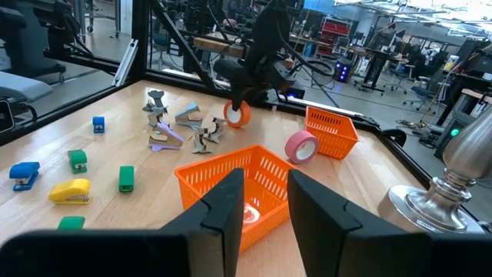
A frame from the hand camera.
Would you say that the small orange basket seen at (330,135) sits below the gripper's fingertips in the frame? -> no
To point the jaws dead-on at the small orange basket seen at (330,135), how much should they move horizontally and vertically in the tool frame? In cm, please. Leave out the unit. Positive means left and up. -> -16.8, -12.1
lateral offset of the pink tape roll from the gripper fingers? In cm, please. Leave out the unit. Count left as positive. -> -9.5
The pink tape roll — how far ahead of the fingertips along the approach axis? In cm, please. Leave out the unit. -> 32.2
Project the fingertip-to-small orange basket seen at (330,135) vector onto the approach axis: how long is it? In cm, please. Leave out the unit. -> 39.0
